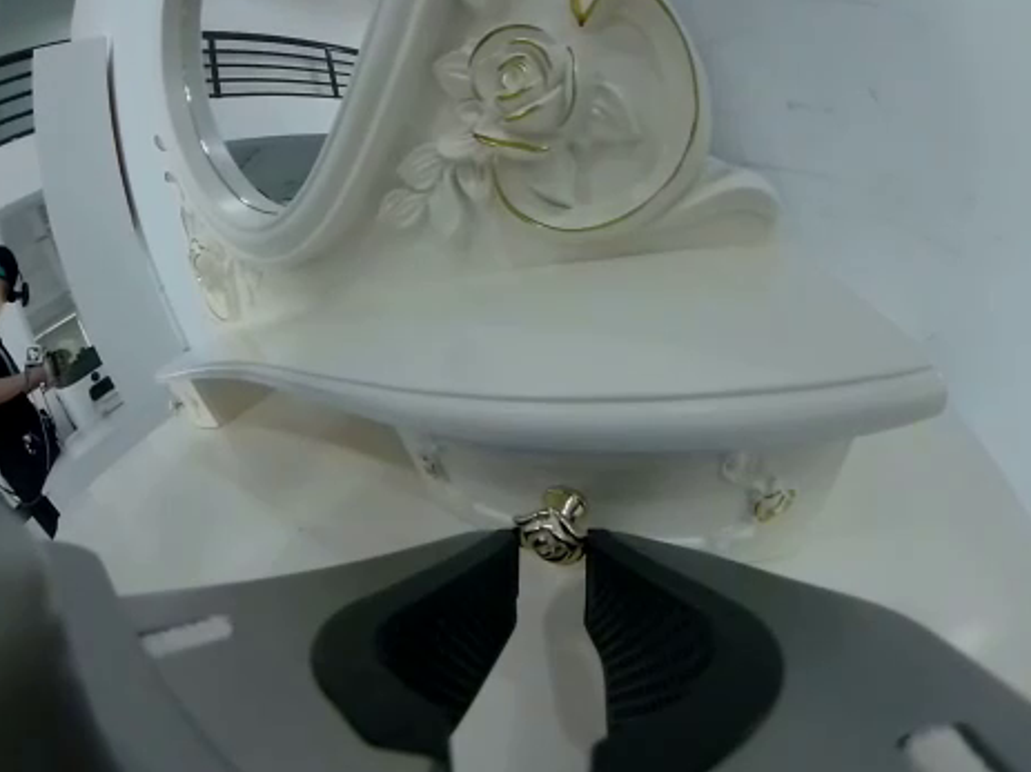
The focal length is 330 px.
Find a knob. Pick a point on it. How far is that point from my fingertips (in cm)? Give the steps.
Where the fingertips would meet: at (539, 533), depth ≈ 10.7 cm
Knob: at (557, 530), depth ≈ 10.3 cm
Forward = object depth - fingertip depth = 10.3 - 10.7 = -0.4 cm
Right of the fingertips ≈ 0.6 cm
Down from the fingertips ≈ -0.2 cm
Distance = √(forward² + right² + down²) = √((-0.4)² + 0.6² + (-0.2)²) = 0.7 cm
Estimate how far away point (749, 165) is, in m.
0.133
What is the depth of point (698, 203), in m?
0.146
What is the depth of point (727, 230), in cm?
14.8
